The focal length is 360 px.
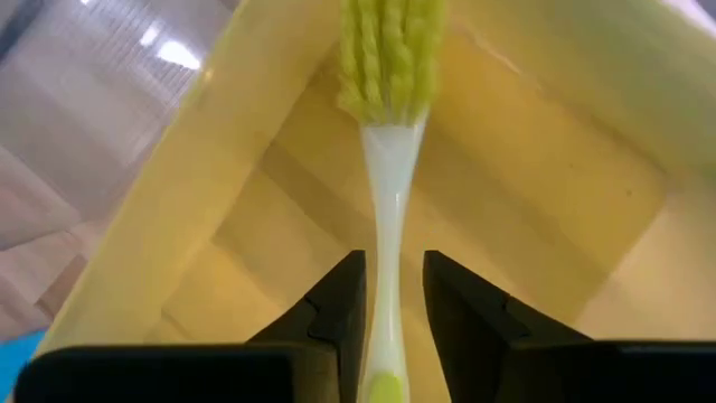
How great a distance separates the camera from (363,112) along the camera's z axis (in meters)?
0.129

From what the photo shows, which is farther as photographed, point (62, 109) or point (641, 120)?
point (62, 109)

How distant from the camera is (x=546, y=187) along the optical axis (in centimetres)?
16.4

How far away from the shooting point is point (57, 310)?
0.609ft

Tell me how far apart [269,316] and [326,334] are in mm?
130

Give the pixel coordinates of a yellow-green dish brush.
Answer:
(391, 168)

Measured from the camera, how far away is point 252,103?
0.167 m

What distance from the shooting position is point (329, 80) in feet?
0.540

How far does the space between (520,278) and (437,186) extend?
0.058m

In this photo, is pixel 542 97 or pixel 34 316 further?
pixel 34 316

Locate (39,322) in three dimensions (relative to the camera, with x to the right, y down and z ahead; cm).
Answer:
(-17.0, 6.3, 18.7)

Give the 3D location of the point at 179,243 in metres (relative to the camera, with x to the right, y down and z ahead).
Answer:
(-0.090, 0.020, 0.175)

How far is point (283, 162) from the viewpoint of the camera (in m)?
0.169

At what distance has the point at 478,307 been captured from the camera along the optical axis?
0.226 ft

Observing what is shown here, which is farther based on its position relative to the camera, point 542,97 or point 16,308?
point 16,308

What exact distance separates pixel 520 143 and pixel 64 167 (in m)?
0.220

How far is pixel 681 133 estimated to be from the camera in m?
0.149

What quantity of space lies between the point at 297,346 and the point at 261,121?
0.484 ft
